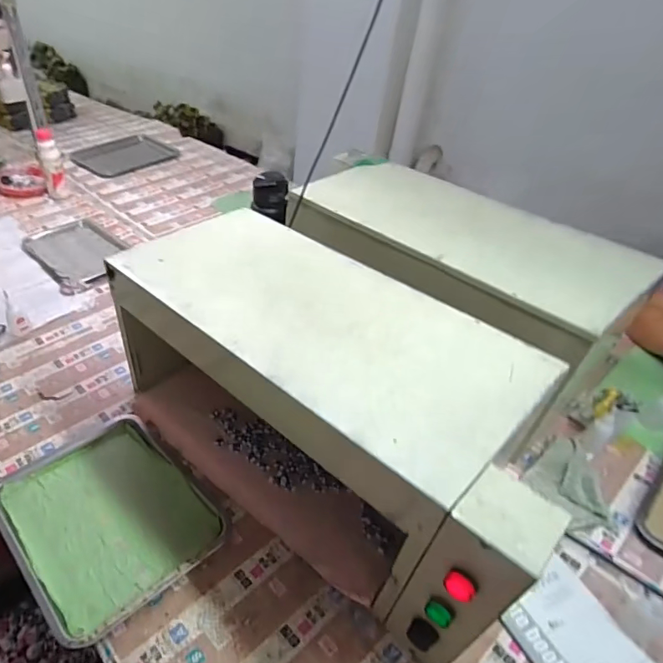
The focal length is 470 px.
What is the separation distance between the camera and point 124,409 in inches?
31.03

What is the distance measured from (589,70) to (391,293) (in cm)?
146.5

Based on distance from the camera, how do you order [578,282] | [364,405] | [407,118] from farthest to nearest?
[407,118] > [578,282] > [364,405]

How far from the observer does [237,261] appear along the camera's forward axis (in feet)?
2.32

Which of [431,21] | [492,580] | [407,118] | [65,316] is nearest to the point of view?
[492,580]

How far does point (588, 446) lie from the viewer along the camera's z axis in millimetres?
803

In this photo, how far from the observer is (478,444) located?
47.8 centimetres

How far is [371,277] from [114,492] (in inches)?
19.96

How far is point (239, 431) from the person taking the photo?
30.27 inches

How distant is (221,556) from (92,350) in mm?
519

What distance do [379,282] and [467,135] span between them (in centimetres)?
157.3

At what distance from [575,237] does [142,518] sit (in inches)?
32.35

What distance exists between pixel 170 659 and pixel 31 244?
1085mm

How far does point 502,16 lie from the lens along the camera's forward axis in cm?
188.7

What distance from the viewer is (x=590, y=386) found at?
93.6cm

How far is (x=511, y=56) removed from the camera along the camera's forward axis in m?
1.89

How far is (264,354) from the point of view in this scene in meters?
0.56

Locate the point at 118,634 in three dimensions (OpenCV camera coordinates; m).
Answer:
(-0.264, 0.377, 0.511)

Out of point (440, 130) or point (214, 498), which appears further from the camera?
point (440, 130)

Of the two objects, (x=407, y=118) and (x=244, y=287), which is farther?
(x=407, y=118)

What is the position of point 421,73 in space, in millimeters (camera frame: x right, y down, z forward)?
(314, -952, 1952)

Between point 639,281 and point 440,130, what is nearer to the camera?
point 639,281

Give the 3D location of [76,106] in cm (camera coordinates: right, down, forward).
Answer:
(-109.7, -94.8, 196.5)
